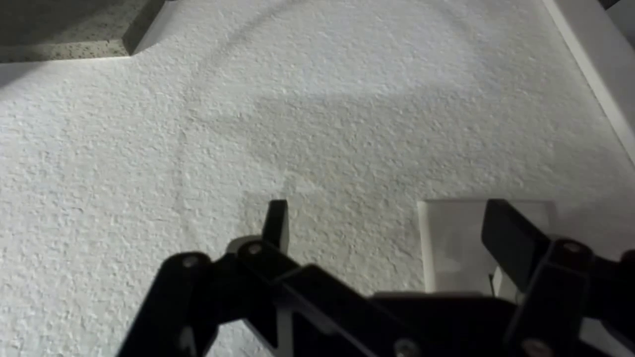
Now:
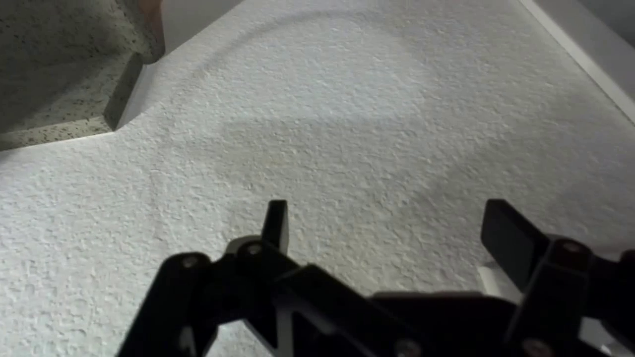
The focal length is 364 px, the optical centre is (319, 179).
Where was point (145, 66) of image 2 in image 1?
[167, 2]
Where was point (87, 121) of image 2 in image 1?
[107, 42]
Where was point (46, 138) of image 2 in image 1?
[71, 54]
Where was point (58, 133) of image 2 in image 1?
[81, 51]
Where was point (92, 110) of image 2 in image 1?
[113, 34]
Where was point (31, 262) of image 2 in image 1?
[47, 153]
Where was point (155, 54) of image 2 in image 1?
out of view
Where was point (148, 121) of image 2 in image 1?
[161, 50]
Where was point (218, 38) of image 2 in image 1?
out of view
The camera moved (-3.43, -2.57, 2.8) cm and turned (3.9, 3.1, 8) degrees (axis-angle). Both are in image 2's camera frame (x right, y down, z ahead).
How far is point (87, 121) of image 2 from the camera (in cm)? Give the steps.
Same point in image 1: (107, 42)
Lens distortion: small
With the camera's turn undone = (107, 42) rotated by (-3.9, -3.1, -8) degrees = (69, 98)
Shift in y = 98 − 121 = -23 px
Pixels from centre = 98 − 179 = -81 px
Depth = (focal length × move down − pixels from centre × move ahead) / shift = (364 × (-2.57) − (-81) × 2.8) / (-23) = (-935.48 − (-226.8)) / (-23) = -708.68 / (-23) = 30.8 cm
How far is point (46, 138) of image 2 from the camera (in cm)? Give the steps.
Same point in image 1: (71, 54)
Lens distortion: small
With the camera's turn undone = (71, 54) rotated by (-3.9, -3.1, -8) degrees = (32, 114)
Shift in y = 114 − 138 = -24 px
Pixels from centre = 114 − 179 = -65 px
Depth = (focal length × move down − pixels from centre × move ahead) / shift = (364 × (-2.57) − (-65) × 2.8) / (-24) = (-935.48 − (-182)) / (-24) = -753.48 / (-24) = 31.4 cm
